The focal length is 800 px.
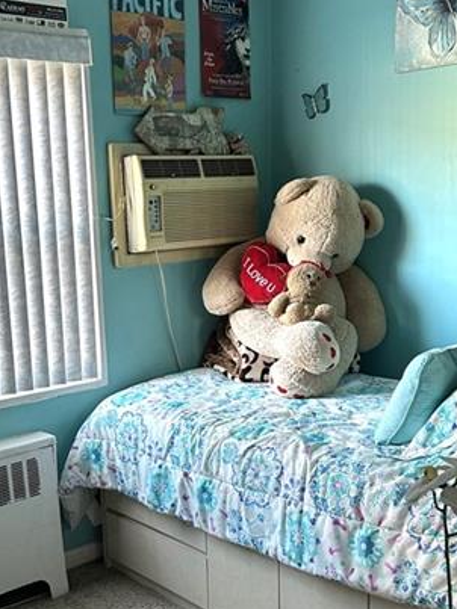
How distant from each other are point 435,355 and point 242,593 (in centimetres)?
101

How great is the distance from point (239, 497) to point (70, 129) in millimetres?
1578

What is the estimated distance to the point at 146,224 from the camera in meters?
3.28

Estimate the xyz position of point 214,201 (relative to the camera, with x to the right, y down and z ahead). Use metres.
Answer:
(-0.07, -0.43, 3.52)

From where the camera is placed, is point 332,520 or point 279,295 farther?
point 279,295

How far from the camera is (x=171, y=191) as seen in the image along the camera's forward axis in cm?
335

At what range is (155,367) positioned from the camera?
11.5 ft

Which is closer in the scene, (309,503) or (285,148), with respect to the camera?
(309,503)

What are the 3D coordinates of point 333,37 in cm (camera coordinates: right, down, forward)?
(43, -111, 356)

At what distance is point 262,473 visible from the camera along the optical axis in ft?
8.11

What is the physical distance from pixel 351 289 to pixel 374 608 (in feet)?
5.04

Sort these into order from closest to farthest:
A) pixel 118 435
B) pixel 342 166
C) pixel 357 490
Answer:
pixel 357 490 < pixel 118 435 < pixel 342 166

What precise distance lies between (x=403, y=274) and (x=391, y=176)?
0.40m

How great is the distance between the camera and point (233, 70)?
367cm

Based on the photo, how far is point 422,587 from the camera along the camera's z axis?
205 centimetres

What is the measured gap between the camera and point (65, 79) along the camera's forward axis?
3.12 metres

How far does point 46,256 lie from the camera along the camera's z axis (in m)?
3.10

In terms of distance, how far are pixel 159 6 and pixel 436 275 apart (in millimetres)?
1553

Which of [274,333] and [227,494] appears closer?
[227,494]

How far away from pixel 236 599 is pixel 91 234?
4.99 feet

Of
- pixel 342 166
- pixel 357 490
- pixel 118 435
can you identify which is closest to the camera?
pixel 357 490

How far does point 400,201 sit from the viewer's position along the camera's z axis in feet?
11.2

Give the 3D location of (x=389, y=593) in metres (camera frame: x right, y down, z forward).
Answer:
(0.43, 0.78, 2.12)
